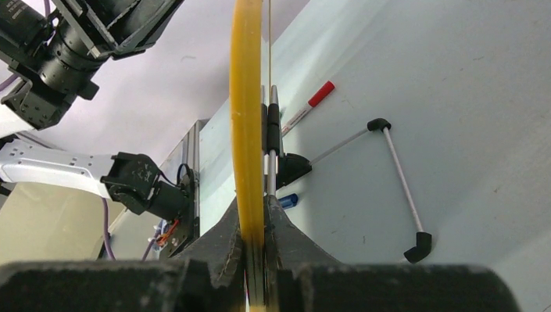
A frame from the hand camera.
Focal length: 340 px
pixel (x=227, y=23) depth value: 753 millimeters
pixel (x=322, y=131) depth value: 428 millimeters
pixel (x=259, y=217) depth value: 95 millimeters
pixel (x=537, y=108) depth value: 246 millimeters
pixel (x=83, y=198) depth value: 1058 millimeters
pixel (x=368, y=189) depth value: 322 millimeters
